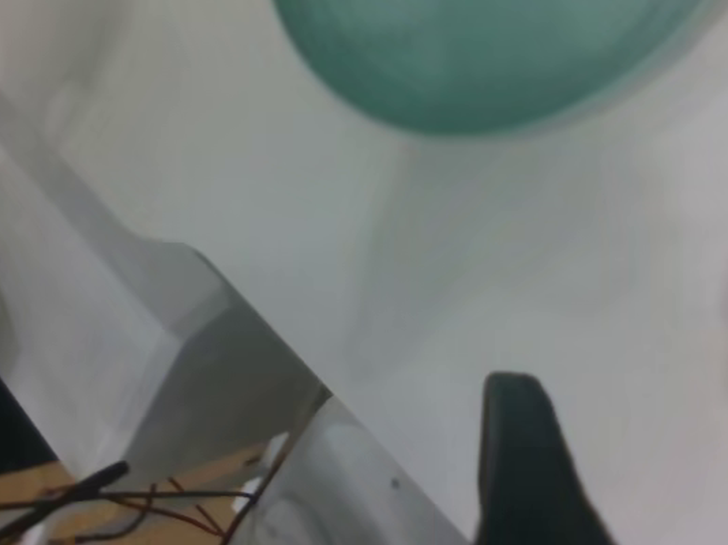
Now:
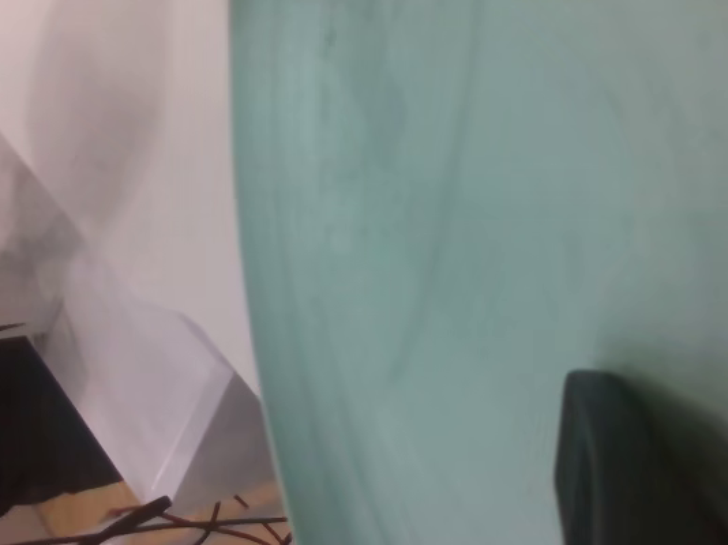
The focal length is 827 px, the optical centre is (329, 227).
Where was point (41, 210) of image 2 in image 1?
out of view
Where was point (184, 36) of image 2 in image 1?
out of view
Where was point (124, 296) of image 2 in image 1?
[63, 263]
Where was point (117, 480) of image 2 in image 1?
[51, 459]
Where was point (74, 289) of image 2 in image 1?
[5, 256]
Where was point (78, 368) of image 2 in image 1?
[8, 340]
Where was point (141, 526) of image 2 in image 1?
[99, 491]
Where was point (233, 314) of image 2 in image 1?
[246, 239]
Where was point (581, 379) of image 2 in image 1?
on the gripper
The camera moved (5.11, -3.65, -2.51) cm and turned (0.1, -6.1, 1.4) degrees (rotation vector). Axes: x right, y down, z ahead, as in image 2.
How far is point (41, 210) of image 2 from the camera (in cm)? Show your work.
Same point in image 1: out of view, so can't triangulate
Depth ≈ 119.6 cm
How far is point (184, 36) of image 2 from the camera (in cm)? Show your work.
Same point in image 1: out of view, so can't triangulate
Depth ≈ 43.1 cm
